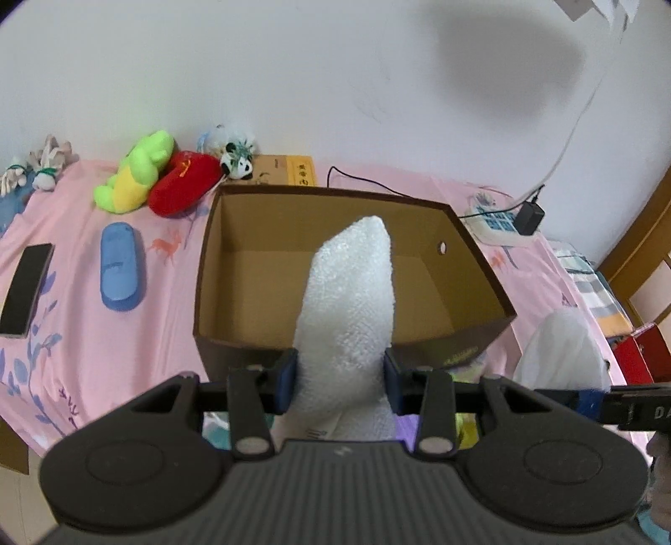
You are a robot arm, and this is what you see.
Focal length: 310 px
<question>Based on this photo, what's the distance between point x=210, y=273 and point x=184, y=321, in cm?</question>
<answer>~9.0 centimeters</answer>
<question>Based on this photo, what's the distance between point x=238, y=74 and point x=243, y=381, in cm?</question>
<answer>~56.6 centimeters</answer>
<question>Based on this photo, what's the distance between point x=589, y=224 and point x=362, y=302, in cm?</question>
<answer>~133.5 centimeters</answer>
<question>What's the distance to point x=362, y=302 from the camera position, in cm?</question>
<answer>~12.8 centimeters</answer>
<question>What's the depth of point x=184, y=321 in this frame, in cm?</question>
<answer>~34.0 centimeters</answer>
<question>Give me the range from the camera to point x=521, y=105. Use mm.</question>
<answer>~580 millimeters</answer>
